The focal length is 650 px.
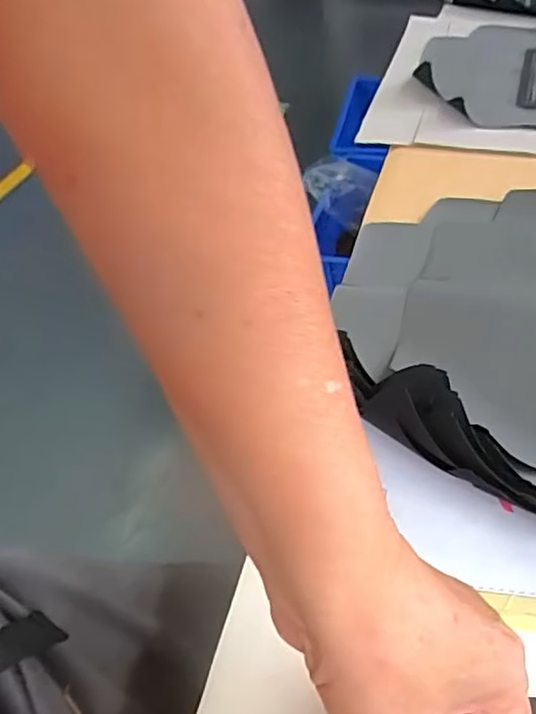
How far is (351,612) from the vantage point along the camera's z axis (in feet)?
0.562

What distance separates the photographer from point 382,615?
0.171 meters

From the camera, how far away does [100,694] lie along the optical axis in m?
0.385

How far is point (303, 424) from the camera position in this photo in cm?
17.2

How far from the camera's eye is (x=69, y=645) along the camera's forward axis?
396mm

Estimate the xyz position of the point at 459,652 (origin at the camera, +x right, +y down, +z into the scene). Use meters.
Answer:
(0.060, 0.093, 0.186)

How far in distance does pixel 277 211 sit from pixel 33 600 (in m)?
0.334

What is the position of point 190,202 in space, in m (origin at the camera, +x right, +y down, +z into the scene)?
(-0.016, -0.035, 0.164)

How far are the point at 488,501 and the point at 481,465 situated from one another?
0.093 feet

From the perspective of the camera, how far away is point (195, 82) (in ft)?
0.522

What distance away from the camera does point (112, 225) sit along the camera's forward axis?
18.0 cm

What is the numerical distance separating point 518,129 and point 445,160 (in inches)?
3.68

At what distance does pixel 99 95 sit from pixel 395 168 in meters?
0.484

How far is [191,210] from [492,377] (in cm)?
25.2

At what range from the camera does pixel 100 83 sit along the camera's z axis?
158 millimetres

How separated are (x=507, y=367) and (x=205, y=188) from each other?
0.853 feet

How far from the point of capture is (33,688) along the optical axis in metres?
0.343

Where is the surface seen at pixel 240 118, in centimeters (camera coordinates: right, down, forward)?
(-0.4, -5.5, 16.5)
